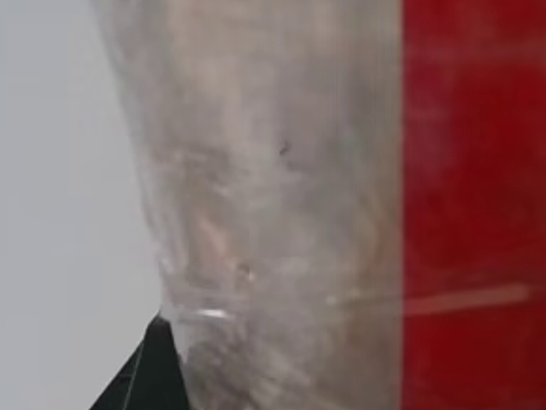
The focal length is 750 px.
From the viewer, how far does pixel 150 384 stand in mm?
74

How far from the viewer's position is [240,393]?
0.061 m

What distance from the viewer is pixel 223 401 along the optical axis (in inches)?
2.47

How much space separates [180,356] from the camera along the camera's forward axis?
0.068 meters

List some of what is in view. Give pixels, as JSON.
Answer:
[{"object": "red label strip", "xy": [511, 153]}]
